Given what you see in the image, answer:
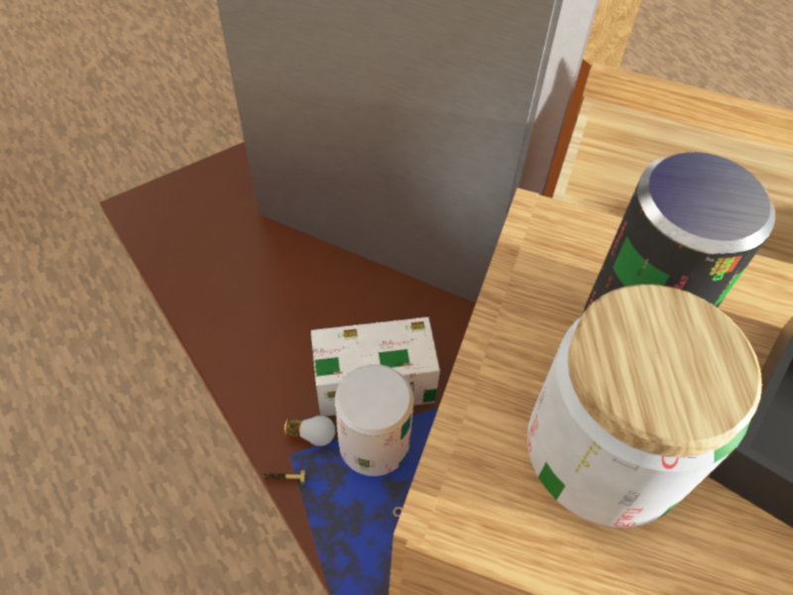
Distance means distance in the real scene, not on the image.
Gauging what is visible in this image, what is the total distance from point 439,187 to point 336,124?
12.5 cm

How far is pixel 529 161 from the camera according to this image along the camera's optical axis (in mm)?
706

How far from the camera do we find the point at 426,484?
1.289ft

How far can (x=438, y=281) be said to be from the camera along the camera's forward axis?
0.877m

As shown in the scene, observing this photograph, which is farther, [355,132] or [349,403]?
[355,132]

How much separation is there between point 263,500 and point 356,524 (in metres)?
1.017

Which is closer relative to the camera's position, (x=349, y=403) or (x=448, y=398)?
(x=448, y=398)

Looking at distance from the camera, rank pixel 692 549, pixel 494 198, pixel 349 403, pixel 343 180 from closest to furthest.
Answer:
pixel 692 549 < pixel 349 403 < pixel 494 198 < pixel 343 180

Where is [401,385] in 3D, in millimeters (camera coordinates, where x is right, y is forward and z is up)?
(5, 688, -83)

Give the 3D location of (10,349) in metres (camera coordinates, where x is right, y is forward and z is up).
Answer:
(-0.997, 1.878, -0.134)

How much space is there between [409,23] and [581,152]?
0.660ft

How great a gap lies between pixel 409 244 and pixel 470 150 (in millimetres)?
184

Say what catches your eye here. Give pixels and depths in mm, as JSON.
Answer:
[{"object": "bolt", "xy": [287, 476], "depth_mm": 738}, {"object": "jar", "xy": [641, 404], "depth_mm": 308}]

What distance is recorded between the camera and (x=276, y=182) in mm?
876

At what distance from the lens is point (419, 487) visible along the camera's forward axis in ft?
1.285

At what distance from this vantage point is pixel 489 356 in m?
0.439

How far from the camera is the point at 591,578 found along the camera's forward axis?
368 millimetres

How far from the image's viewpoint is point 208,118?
2384 millimetres
